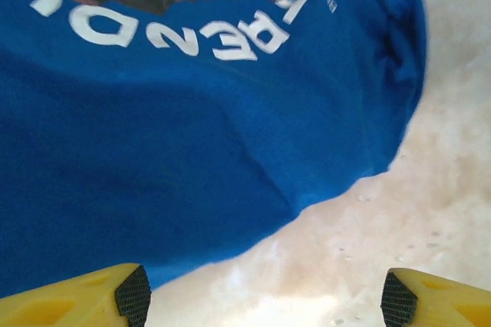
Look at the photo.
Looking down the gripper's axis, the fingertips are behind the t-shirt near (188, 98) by 9.4 cm.
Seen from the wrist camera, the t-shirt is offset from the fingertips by 3.9 cm to the left.
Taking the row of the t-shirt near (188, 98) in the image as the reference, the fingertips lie below it.
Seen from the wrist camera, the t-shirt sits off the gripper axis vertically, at 2.7 cm up.
